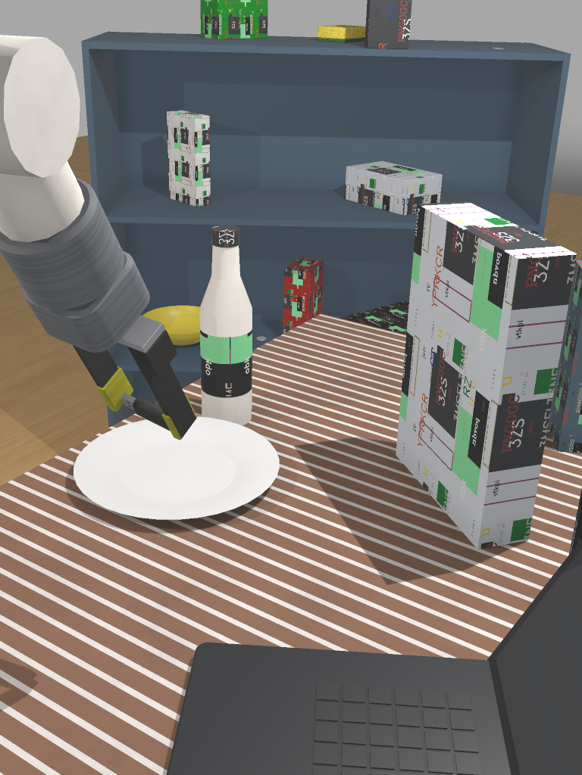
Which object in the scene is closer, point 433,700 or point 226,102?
point 433,700

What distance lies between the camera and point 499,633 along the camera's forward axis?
722 mm

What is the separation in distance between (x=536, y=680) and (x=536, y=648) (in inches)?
0.97

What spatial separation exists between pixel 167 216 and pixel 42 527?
3.314 ft

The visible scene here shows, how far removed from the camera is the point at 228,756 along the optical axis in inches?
23.10

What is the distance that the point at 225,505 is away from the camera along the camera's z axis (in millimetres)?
860

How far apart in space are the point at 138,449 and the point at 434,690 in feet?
1.48

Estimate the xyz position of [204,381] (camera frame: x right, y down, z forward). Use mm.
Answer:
(-101, -7, 1020)

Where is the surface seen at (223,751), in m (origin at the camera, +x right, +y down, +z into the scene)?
(-0.045, 0.245, 0.590)

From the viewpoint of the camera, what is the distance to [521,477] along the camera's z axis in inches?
31.67

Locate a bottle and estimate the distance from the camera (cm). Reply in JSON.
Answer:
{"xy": [226, 334], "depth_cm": 98.2}

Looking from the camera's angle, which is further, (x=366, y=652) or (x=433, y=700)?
(x=366, y=652)

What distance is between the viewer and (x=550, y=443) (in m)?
1.02

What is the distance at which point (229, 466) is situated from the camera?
0.94 metres

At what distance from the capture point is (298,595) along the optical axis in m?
0.76

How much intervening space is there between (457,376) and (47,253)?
0.46 meters

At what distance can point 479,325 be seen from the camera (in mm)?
775

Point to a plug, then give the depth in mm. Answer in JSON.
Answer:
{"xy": [145, 409], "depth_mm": 637}

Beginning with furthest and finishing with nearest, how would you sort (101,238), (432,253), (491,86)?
(491,86) > (432,253) > (101,238)
